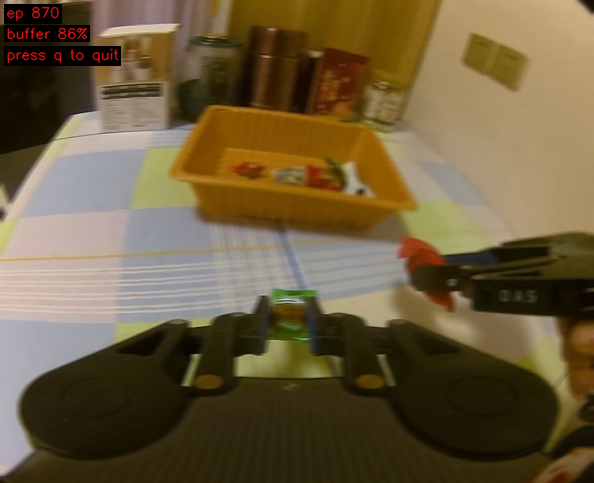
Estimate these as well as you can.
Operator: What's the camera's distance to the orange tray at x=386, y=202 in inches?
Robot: 11.4
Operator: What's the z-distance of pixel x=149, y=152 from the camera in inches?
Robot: 15.0
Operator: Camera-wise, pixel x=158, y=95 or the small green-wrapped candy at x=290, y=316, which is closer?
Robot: small green-wrapped candy at x=290, y=316
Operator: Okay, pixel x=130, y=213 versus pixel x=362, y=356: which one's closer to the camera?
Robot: pixel x=362, y=356
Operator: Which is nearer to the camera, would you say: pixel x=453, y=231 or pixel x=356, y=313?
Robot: pixel x=356, y=313
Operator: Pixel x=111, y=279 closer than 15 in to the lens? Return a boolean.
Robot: true
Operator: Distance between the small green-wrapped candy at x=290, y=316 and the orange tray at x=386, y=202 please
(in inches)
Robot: 7.8
